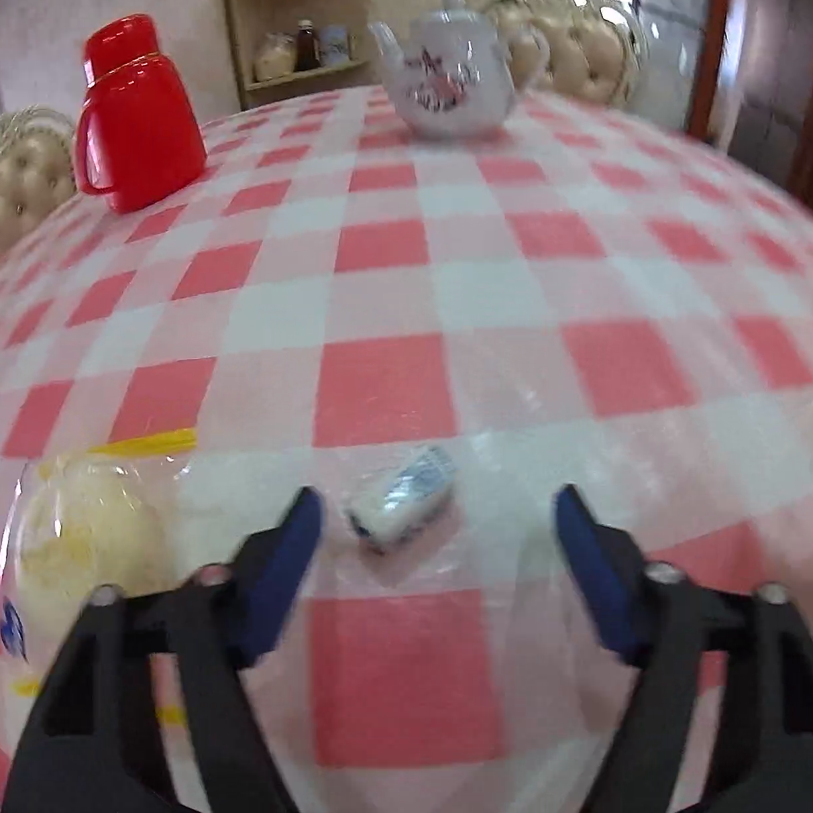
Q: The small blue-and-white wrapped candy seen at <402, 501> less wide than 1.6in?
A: yep
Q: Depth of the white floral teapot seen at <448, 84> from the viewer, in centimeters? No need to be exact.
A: Close to 31cm.
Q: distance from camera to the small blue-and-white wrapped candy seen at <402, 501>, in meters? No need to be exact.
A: Looks like 0.11m.
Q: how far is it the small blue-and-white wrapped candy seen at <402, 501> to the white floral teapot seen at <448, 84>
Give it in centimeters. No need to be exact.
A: It's about 37cm.
